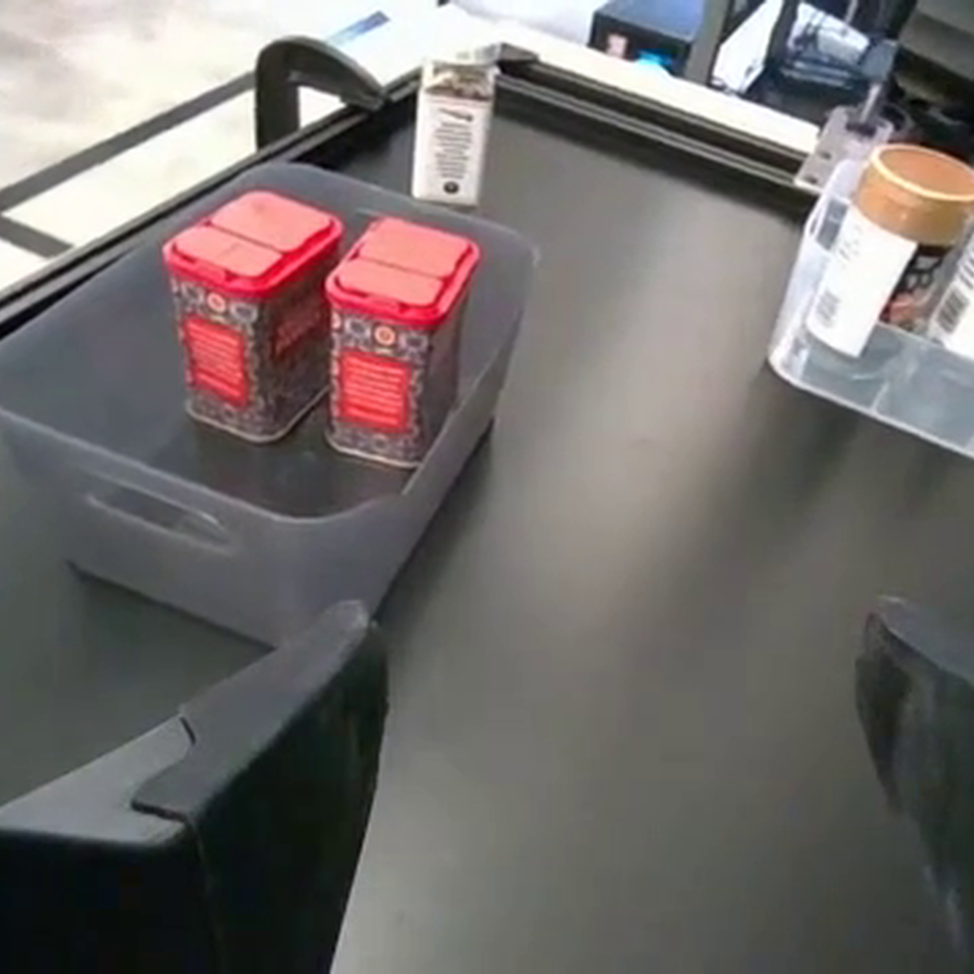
Query: how do i move the hand so it points straight at the red square-topped spice tin @ (250, 261), left/right and up/down
Result: Left: 12.3 centimeters, then up: 2.5 centimeters
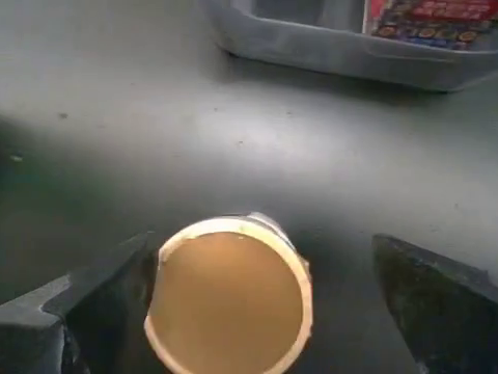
Query: how do i move the hand so it points straight at the smooth tan lid, left/right and up/down
Result: Left: 1.3 centimeters, then down: 2.1 centimeters
